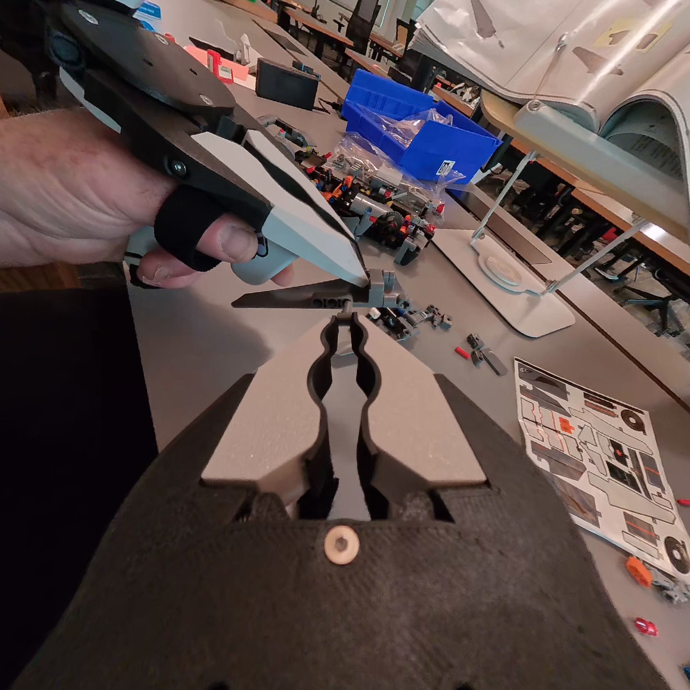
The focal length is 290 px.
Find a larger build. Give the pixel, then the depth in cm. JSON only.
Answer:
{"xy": [377, 212], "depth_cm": 33.6}

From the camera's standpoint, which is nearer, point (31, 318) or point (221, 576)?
point (221, 576)

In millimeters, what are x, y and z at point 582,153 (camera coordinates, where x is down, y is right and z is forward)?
(-197, 244, 298)

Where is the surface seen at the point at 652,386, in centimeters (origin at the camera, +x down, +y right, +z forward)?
(5.6, 42.1, 39.7)

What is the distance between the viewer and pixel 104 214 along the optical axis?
5.39 inches

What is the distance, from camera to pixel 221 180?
0.118 meters

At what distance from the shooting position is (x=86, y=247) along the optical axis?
161mm

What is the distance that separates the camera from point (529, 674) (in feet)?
0.122

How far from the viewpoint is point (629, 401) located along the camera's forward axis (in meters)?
0.354

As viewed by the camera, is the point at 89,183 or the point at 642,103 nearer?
the point at 89,183

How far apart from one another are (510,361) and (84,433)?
363 millimetres

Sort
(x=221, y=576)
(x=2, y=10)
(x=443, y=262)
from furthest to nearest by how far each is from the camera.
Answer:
(x=443, y=262)
(x=2, y=10)
(x=221, y=576)

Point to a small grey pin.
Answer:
[346,307]

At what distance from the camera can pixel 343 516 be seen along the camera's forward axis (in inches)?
6.62

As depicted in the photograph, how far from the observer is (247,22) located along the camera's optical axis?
1113 millimetres

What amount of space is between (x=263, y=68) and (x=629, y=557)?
2.792 ft

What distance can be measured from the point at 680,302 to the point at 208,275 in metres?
4.985

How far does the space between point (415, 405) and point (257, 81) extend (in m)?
0.748

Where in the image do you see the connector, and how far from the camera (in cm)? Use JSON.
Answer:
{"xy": [384, 287], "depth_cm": 16.6}

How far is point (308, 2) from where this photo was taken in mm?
4440

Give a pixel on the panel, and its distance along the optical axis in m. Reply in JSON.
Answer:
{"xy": [295, 297], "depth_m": 0.163}
